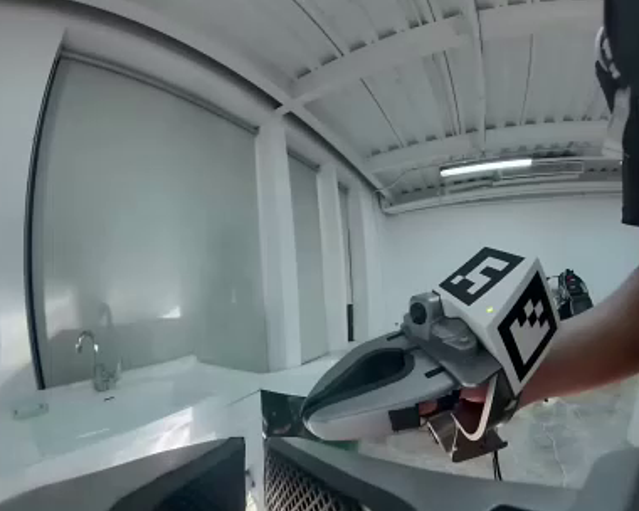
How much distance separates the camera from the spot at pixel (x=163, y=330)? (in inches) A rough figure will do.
about 39 in
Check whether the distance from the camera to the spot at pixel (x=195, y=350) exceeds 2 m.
no
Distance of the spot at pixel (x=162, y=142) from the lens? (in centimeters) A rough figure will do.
about 118 cm
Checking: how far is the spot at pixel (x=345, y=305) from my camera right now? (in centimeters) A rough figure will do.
about 235 cm
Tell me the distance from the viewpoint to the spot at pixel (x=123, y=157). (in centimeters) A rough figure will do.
about 97 cm
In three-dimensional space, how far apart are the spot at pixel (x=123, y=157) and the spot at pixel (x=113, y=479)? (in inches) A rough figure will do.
about 54 in
